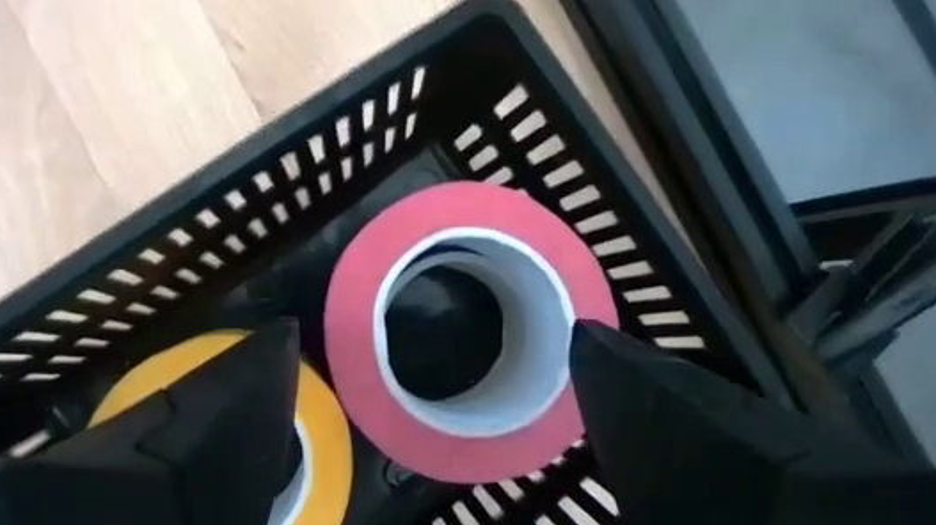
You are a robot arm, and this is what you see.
Please state the horizontal and vertical adjustment that aligns the gripper's axis with the yellow roll located at (327, 444). Needs 2.3 centimetres to the left and 3.0 centimetres down to point at the yellow roll located at (327, 444).
Compute the x-y correction (end-effector frame, no approach) needed to point the gripper at the pink tape roll located at (352, 364). Move the gripper 1.7 centimetres to the left and 0.5 centimetres down.
teleop check: sideways distance from claw to the black slatted basket located at (192, 313)? Maybe 6.2 centimetres to the left.
